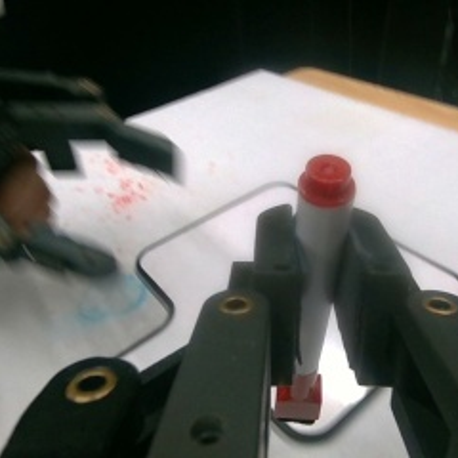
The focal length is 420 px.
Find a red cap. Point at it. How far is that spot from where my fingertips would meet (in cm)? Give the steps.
Where the fingertips would meet: pixel (312, 253), depth ≈ 11.2 cm
Red cap: pixel (327, 186), depth ≈ 8.3 cm
Forward = object depth - fingertip depth = 8.3 - 11.2 = -2.9 cm
Right of the fingertips ≈ 0.1 cm
Down from the fingertips ≈ -1.5 cm
Total distance = √(forward² + right² + down²) = √((-2.9)² + 0.1² + (-1.5)²) = 3.3 cm
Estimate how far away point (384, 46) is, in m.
1.60
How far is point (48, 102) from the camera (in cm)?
23.8
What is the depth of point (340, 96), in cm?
56.6
